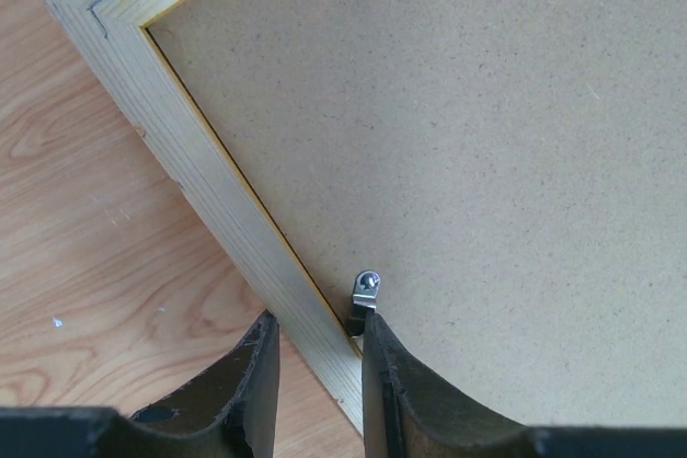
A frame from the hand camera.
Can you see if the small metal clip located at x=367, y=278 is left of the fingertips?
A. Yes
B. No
B. No
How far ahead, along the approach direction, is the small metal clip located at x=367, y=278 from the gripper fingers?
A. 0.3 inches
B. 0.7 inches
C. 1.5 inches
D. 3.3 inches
B. 0.7 inches
